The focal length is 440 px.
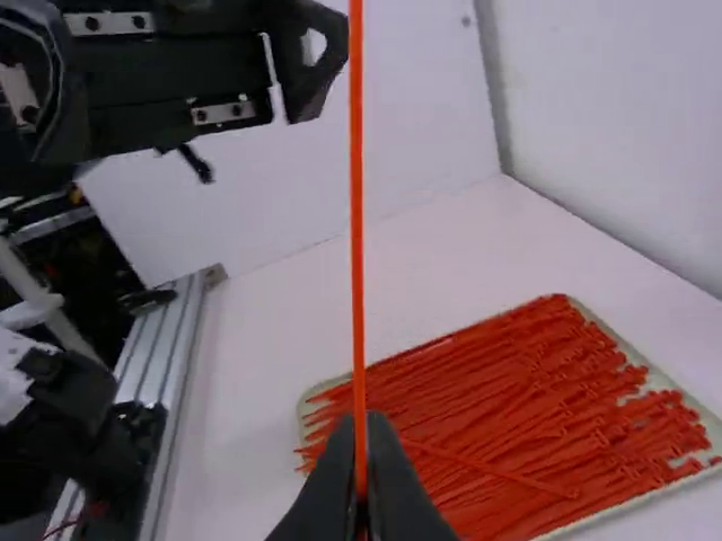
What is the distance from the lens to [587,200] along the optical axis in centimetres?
71.8

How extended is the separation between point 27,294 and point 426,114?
0.977 metres

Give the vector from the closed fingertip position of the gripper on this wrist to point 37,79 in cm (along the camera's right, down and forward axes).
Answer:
(-12.7, -11.1, 7.5)

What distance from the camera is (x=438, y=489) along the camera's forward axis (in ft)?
1.327

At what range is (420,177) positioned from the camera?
0.894 meters

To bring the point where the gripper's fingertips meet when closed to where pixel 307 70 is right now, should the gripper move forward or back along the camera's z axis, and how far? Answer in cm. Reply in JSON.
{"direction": "forward", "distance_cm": 13.0}

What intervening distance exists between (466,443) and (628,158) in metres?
0.447

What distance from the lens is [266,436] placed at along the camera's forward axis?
528 millimetres

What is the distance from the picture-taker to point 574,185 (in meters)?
0.739

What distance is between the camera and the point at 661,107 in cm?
51.5

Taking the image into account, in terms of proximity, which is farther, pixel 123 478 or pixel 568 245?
pixel 568 245

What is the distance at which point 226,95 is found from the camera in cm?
23.6

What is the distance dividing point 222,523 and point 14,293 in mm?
978

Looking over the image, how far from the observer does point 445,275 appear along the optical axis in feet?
2.270

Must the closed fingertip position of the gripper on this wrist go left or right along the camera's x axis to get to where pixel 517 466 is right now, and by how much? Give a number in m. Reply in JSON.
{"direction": "right", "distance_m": 0.140}

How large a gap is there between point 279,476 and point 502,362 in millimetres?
278

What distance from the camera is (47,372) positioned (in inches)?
15.54

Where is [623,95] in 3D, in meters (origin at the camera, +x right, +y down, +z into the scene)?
(0.338, -0.234, 0.567)

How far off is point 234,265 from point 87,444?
1.694 ft

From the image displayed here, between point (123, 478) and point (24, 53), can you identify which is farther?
point (123, 478)

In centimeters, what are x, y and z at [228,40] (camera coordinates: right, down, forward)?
(-6.9, -12.2, 22.6)

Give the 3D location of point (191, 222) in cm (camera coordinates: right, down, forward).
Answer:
(-32.7, -10.2, 84.3)

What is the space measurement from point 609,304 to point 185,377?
0.585 metres

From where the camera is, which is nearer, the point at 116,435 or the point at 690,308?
the point at 116,435

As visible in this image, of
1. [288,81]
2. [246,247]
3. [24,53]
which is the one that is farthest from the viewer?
[246,247]

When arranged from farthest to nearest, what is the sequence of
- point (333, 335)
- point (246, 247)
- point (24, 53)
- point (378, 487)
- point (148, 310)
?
1. point (246, 247)
2. point (148, 310)
3. point (333, 335)
4. point (24, 53)
5. point (378, 487)

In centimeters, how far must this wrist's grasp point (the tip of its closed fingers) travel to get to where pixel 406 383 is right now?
44.1
